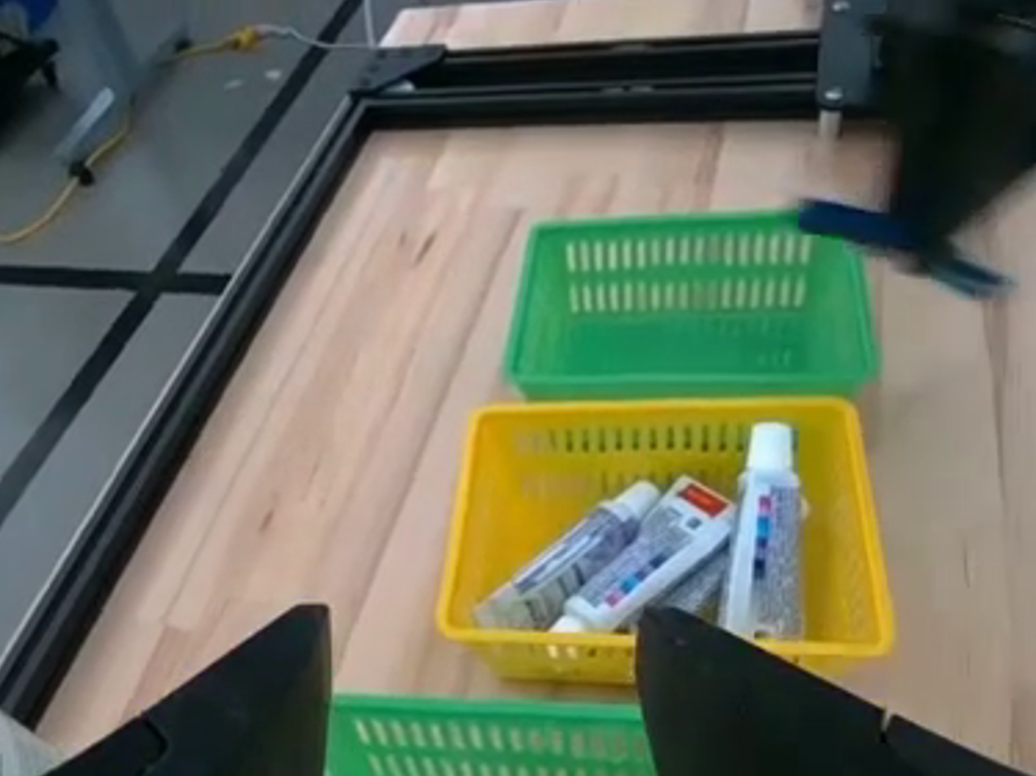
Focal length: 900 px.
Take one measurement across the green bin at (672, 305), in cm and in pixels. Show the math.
Real size ≈ 15.3 cm
Opposite edges: (513, 310), (870, 301)
Size in the image = √((870 - 513)² + (310 - 301)²) = 357 px
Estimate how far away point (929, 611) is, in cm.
34.6
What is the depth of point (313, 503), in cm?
44.8
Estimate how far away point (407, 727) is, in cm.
31.6
